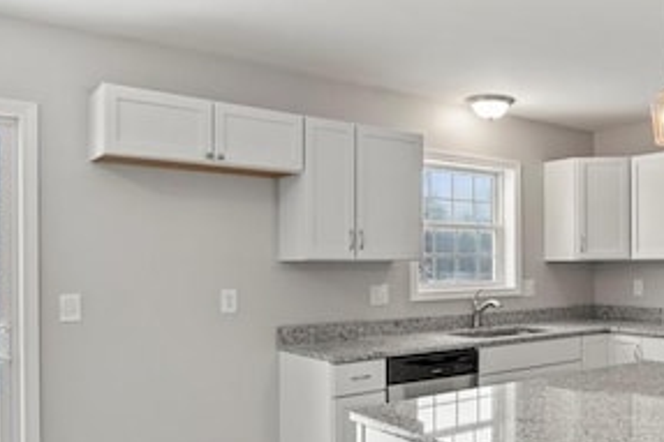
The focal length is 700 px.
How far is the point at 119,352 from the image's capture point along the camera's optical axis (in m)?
3.66

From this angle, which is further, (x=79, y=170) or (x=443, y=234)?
(x=443, y=234)

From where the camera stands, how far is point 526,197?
513cm

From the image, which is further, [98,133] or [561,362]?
[561,362]

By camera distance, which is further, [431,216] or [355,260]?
[431,216]

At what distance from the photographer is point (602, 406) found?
2.06m

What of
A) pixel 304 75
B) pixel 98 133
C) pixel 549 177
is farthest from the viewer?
pixel 549 177

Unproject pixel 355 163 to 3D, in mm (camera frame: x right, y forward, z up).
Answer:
(152, 3998, 319)

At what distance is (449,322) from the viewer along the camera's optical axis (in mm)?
4629

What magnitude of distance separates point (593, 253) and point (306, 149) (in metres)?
2.31

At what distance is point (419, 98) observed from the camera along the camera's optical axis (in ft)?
15.1

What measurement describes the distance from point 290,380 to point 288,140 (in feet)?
4.27

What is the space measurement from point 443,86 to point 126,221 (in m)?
1.94

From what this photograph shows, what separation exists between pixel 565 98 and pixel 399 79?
1.15 metres

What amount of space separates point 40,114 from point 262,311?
1.40m

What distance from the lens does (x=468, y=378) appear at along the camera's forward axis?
3.87 meters

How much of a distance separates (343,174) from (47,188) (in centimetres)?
139

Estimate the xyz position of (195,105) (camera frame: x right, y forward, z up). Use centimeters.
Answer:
(-61, 361, 54)

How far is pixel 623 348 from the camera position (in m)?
4.39

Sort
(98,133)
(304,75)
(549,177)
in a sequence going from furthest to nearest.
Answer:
1. (549,177)
2. (304,75)
3. (98,133)

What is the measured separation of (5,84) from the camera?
11.5 ft

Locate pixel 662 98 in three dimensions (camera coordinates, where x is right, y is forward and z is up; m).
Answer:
(1.05, 2.08, 0.40)

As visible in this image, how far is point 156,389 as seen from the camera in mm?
3729
